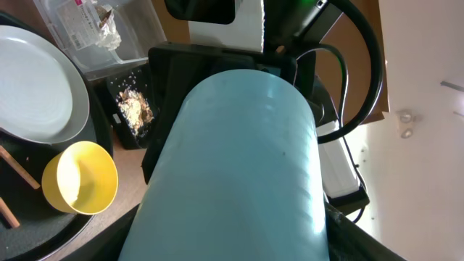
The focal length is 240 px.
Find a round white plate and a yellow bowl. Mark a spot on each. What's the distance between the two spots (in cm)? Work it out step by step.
Round white plate: pixel (44, 96), depth: about 39.1 cm
Yellow bowl: pixel (80, 177), depth: about 41.2 cm
Difference in the image plane: about 14.8 cm
Depth difference = 41.2 - 39.1 = 2.1 cm
Straight-line distance = sqrt(difference in the image plane^2 + depth difference^2) = sqrt(14.8^2 + 2.1^2) = 14.9 cm
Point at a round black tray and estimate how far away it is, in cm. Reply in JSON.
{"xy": [48, 228], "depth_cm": 34.3}
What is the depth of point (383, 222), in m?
2.819
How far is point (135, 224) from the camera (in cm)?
7.3
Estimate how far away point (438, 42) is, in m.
2.002
